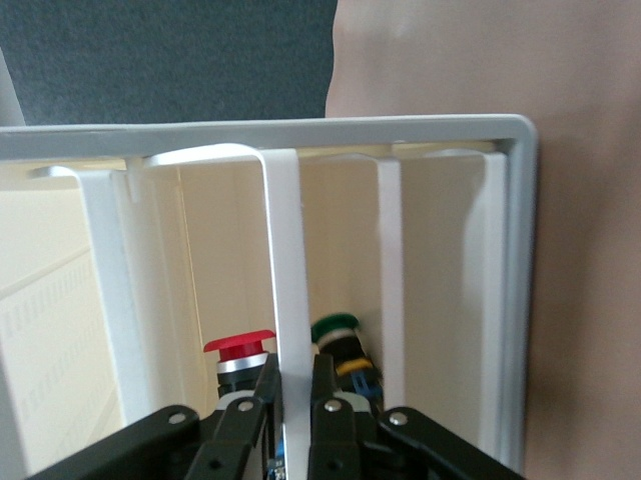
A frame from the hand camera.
Input: Give the pixel coordinates of a button.
Output: column 237, row 348
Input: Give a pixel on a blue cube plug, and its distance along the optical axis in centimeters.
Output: I can't see the blue cube plug here.
Input: Between the surface at column 520, row 401 and the surface at column 393, row 295, what's the distance? Measure in centimeters. No need to be exact.
Output: Straight line: 11 centimeters.
Input: Depth estimate for the surface at column 183, row 233, please. Measure in centimeters. No need to be exact.
Output: Around 27 centimeters.
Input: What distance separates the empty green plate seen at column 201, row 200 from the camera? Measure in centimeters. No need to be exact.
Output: I don't see an empty green plate.
